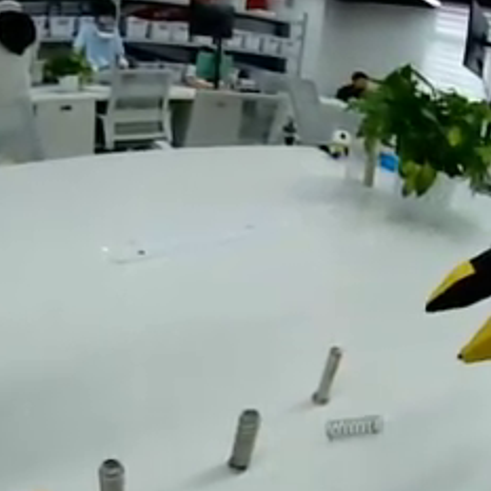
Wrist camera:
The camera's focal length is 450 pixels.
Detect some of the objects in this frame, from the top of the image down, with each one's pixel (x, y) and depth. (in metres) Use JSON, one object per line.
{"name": "black monitor", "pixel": [211, 20], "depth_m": 3.681}
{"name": "black monitor", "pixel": [479, 32], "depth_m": 1.594}
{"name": "green potted plant", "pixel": [68, 68], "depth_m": 3.207}
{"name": "white office chair", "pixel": [138, 110], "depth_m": 2.965}
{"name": "white office chair", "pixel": [215, 119], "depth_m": 3.108}
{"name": "white office chair", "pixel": [315, 121], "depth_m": 1.778}
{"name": "white office chair", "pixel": [66, 127], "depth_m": 2.753}
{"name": "metal cylinder", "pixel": [249, 422], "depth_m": 0.301}
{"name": "metal spring", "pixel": [369, 424], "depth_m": 0.370}

